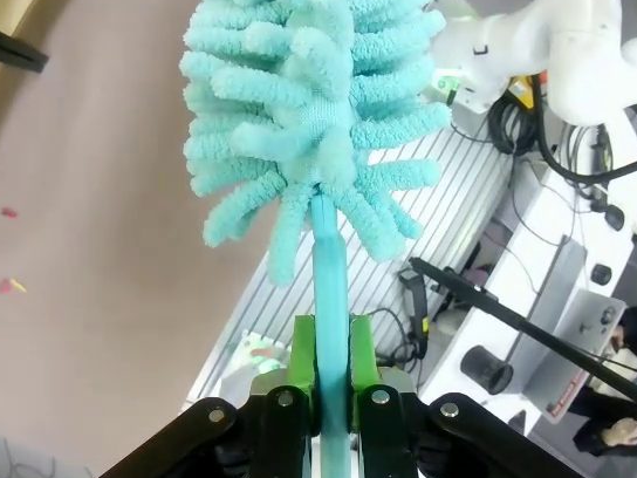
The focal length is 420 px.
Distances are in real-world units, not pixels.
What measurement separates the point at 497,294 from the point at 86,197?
842mm

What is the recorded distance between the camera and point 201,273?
601 mm

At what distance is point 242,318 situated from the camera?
806mm

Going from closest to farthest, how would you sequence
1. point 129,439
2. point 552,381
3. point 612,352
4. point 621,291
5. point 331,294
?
point 331,294 < point 129,439 < point 552,381 < point 612,352 < point 621,291

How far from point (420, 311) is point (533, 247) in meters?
0.31

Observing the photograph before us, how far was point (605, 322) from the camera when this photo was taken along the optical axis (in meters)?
0.87

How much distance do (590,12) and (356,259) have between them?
628 millimetres

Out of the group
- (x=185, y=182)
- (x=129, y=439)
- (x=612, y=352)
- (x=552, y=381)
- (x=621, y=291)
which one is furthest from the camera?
(x=621, y=291)

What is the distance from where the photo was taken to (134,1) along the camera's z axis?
45.7cm

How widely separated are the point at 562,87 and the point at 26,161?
740mm

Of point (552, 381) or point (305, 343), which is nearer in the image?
point (305, 343)

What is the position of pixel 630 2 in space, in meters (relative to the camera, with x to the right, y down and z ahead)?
(2.158, -1.640, 2.036)

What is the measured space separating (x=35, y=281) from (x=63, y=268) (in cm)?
5.0

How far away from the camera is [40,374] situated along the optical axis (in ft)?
1.78

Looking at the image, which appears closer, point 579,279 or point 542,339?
point 542,339

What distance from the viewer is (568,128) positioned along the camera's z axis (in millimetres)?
868

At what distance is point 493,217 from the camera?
3.150 feet

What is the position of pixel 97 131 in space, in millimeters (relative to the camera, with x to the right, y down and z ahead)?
(-288, -139, 491)

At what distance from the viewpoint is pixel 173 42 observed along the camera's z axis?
1.622ft

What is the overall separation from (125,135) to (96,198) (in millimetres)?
93

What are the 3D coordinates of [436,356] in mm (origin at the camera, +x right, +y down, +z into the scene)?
(277, 279, 953)

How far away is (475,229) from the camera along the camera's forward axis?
962mm

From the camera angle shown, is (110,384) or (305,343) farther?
(110,384)
